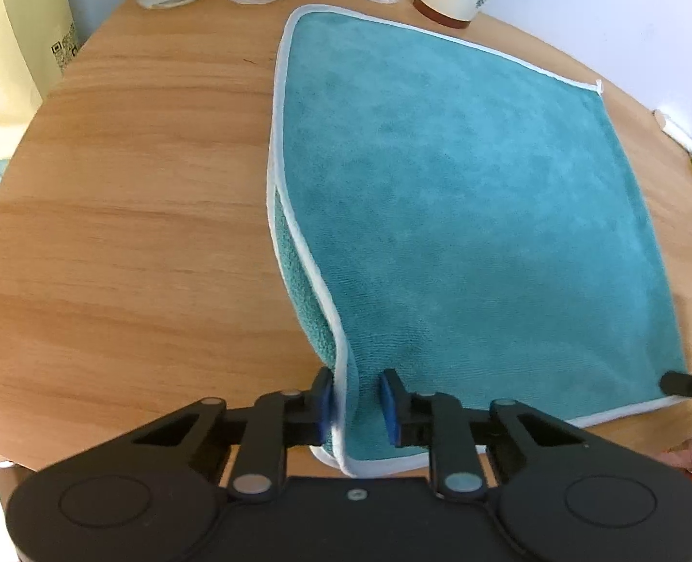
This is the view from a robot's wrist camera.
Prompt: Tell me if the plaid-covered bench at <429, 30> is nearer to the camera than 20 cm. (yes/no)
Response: I can't find the plaid-covered bench in this picture.

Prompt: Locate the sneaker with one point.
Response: I can't see the sneaker here.

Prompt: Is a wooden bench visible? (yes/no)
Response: Yes.

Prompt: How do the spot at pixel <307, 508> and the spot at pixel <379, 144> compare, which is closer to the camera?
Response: The spot at pixel <307, 508>.

